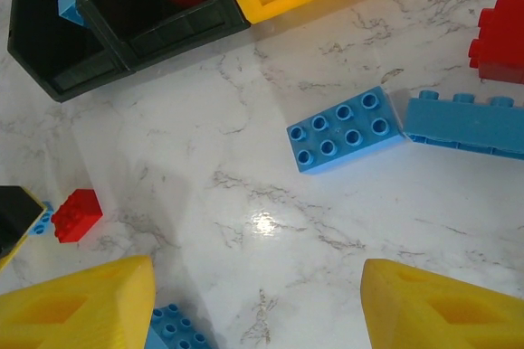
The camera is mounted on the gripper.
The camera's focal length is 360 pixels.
[request] After exchanging the positions of the long blue lego at (498, 128) and the red lego at (80, 212), would the camera see the red lego at (80, 212) as the nearer of the two?
[reply] yes
[request] If a scanner read the photo column by column starting from the left, which would it reach first: the long blue lego at (498, 128) or the red lego at (80, 212)?
[reply] the red lego
[request] Which direction should a lid resting on the blue brick at (359, 127) be shifted in the image to cover the red lego at (80, 212) instead, left or right?
[reply] left
[request] In a re-render with exponential distance fog, which would show weaker contrast, the red lego at (80, 212) or the blue brick at (359, 127)?
[reply] the red lego
[request] If a person has spotted the blue brick at (359, 127), is looking leftward in the picture the right advice for finding the long blue lego at (498, 128)?
[reply] no
[request] Starting a slow upward pan at the bottom of the picture, which would a viewer see before the other: the red lego at (80, 212) or the long blue lego at (498, 128)?
[reply] the red lego
